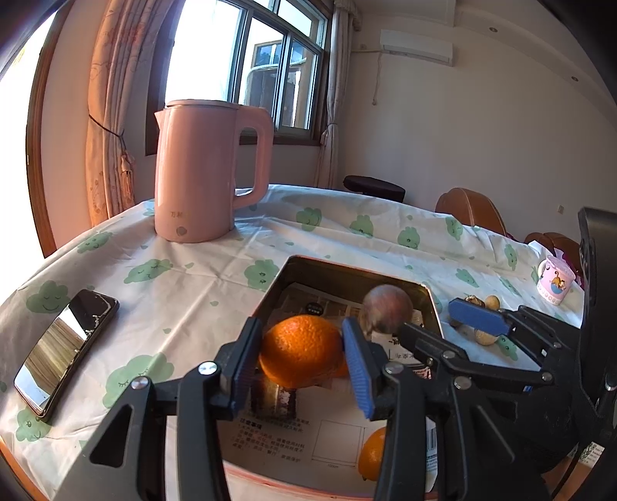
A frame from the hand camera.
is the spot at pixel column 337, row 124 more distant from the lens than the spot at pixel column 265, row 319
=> Yes.
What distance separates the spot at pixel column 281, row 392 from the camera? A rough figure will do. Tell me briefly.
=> The camera is 0.12 meters from the spot at pixel column 281, row 392.
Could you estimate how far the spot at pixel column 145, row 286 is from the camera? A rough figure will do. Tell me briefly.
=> 0.23 meters from the camera.
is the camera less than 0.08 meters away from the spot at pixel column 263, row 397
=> No.
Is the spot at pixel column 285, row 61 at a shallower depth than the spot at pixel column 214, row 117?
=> No.
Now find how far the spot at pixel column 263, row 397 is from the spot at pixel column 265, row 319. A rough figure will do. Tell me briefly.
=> Roughly 0.09 meters.
